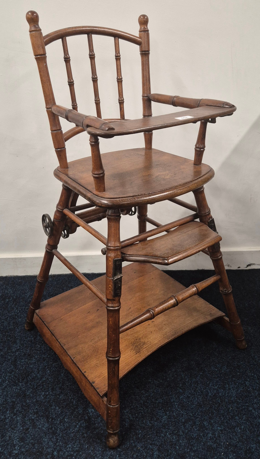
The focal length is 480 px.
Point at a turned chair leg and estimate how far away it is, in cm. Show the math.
Location: (113, 326)
Endpoints: (113, 209), (113, 447)
Apparent span = 447 - 209 = 238 px
Real span ≈ 46.3 cm
Distance = focal length · real span / apparent span = 480 · 46.3 / 238 = 93.4 cm
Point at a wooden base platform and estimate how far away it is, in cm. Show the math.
Location: (88, 326)
Endpoints: (52, 348), (197, 296)
Apparent span = √((197 - 52)² + (348 - 296)²) = 154 px
Real span ≈ 37.8 cm
Distance = focal length · real span / apparent span = 480 · 37.8 / 154 = 117.8 cm
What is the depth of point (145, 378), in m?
1.129
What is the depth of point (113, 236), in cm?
92.3
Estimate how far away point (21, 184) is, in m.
1.395
